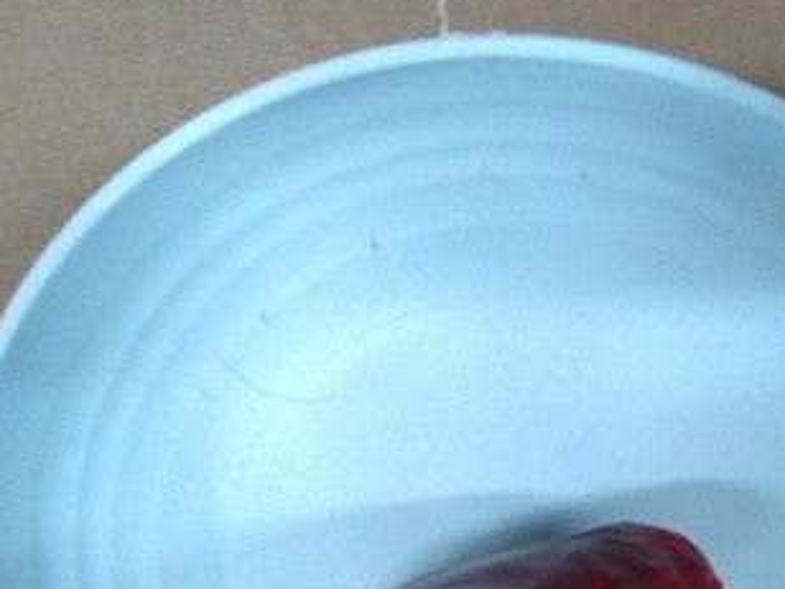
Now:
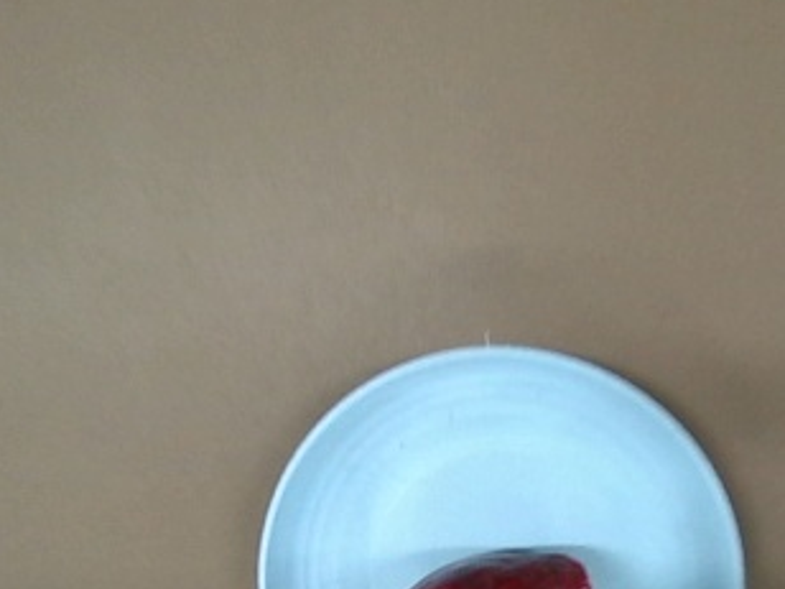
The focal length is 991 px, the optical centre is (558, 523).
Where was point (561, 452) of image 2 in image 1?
[647, 305]
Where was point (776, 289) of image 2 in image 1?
out of view
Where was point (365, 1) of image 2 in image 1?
out of view
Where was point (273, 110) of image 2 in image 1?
out of view
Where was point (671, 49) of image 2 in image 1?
out of view
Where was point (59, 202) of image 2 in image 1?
out of view
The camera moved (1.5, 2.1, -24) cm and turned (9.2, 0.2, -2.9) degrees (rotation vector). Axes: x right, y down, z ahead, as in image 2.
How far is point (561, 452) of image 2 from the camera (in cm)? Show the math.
Match in image 1: (647, 305)
Lens distortion: small
With the camera's turn undone = (647, 305) rotated by (-9.2, -0.2, 2.9) degrees = (648, 472)
Shift in x = 648 - 561 = 87 px
Pixels from centre = 648 - 558 = 90 px
Depth = (focal length · move right - pixels from centre · move ahead) / shift = (991 · 1.5 - 90 · (-24)) / 87 = (1486.5 - (-2160)) / 87 = 3646.5 / 87 = 41.9 cm
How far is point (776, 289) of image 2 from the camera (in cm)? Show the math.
Match in image 1: out of view, so can't triangulate
Estimated depth ≈ 40.7 cm
